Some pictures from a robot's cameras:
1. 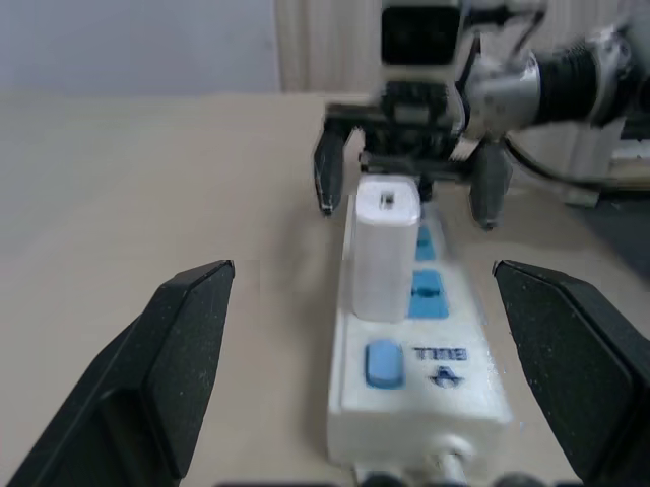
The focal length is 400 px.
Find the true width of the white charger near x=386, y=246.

It measures about 2.4 centimeters.

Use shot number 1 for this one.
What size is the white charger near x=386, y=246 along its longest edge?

Maybe 6.1 centimeters.

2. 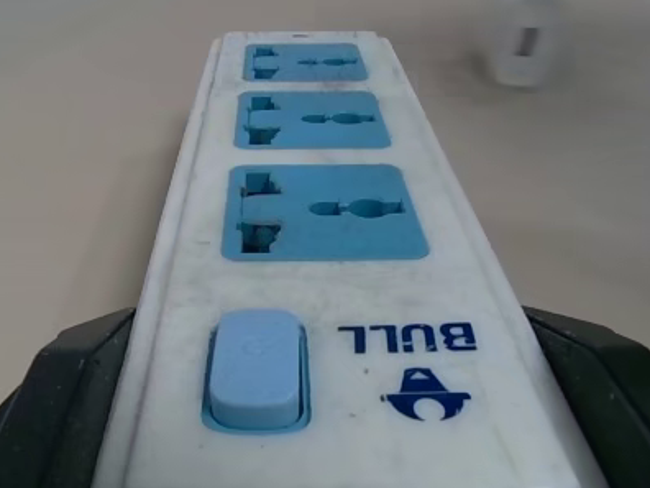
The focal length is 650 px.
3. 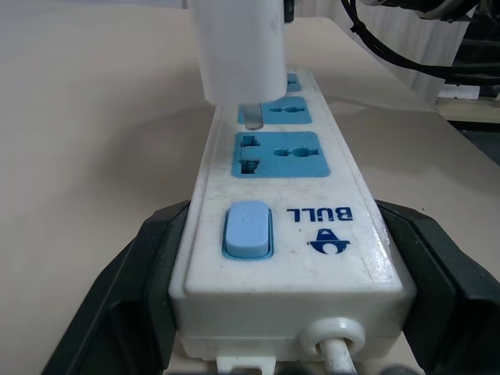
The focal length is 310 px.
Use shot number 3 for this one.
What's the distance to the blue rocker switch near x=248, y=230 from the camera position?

The camera is 7.7 centimeters from the blue rocker switch near x=248, y=230.

